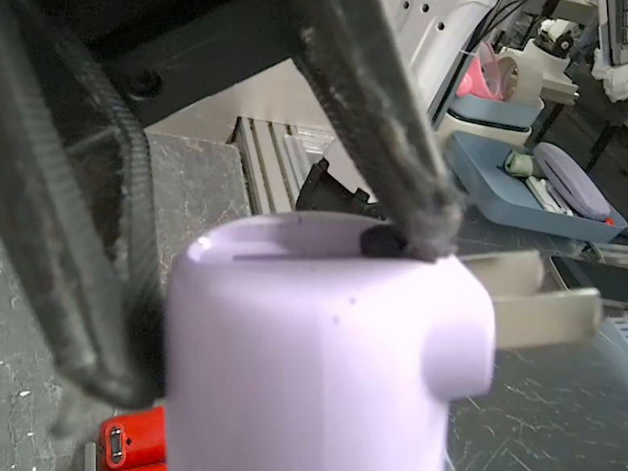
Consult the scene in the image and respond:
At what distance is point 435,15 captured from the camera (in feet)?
1.294

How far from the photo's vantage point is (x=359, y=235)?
0.241 feet

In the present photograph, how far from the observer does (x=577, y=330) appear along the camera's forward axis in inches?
3.39

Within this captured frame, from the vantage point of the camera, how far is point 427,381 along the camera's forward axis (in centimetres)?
6.5

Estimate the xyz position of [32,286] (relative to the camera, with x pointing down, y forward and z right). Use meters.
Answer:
(0.005, 0.064, -0.034)

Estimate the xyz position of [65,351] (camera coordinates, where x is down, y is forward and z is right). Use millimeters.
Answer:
(13, 64, -29)

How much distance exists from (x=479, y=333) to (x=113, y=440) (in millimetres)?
377

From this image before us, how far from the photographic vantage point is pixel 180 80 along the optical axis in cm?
11.6

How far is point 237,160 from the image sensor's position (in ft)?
2.379

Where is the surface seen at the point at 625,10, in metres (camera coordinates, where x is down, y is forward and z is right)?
(-0.270, 0.672, 0.397)

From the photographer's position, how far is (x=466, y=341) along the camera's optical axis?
64 mm

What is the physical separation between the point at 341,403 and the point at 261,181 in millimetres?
653

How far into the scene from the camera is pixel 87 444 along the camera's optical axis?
0.378 meters

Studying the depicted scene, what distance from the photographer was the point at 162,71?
11.3 cm
